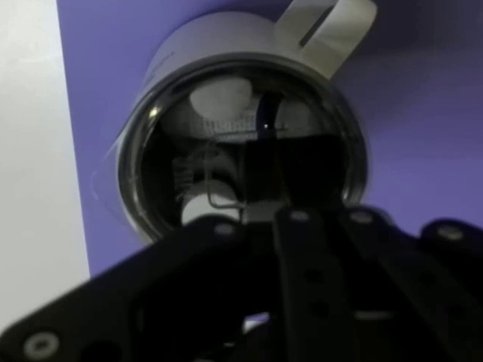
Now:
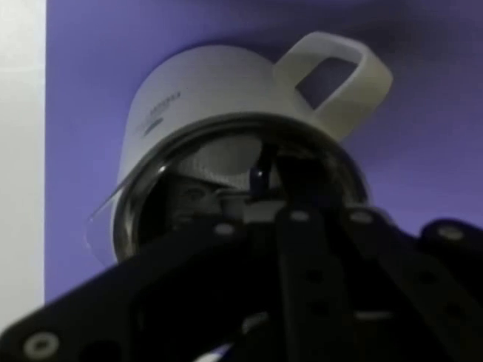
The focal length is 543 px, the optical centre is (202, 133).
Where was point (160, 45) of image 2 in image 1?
[166, 19]
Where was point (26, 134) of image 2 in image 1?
[54, 119]
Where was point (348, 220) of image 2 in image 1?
on the gripper
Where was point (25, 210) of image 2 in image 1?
[62, 192]
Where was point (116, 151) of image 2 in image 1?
hidden
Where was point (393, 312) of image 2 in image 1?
on the gripper
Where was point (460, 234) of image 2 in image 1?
on the gripper
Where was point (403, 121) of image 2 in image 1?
[419, 67]
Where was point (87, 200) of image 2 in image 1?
hidden
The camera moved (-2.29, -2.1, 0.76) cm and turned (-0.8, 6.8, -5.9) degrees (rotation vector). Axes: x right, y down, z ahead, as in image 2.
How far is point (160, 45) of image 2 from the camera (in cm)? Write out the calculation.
Match in image 1: (166, 19)
Lens distortion: small
Corrected for the turn = (166, 19) rotated by (0.8, -6.8, 5.9) degrees = (113, 3)
Parallax in x = 113 - 160 = -47 px
Pixels from centre = 113 - 202 = -89 px
Depth = (focal length · move right - pixels from centre · move ahead) / parallax = (543 · (-2.29) - (-89) · 0.76) / (-47) = (-1243.47 - (-67.64)) / (-47) = -1175.83 / (-47) = 25.0 cm
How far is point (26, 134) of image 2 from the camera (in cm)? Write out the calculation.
Match in image 1: (54, 119)
Lens distortion: small
Corrected for the turn = (54, 119) rotated by (0.8, -6.8, 5.9) degrees = (-15, 92)
Parallax in y = 92 - 134 = -42 px
Pixels from centre = 92 - 133 = -41 px
Depth = (focal length · move down - pixels from centre · move ahead) / parallax = (543 · (-2.1) - (-41) · 0.76) / (-42) = (-1140.3 - (-31.16)) / (-42) = -1109.14 / (-42) = 26.4 cm
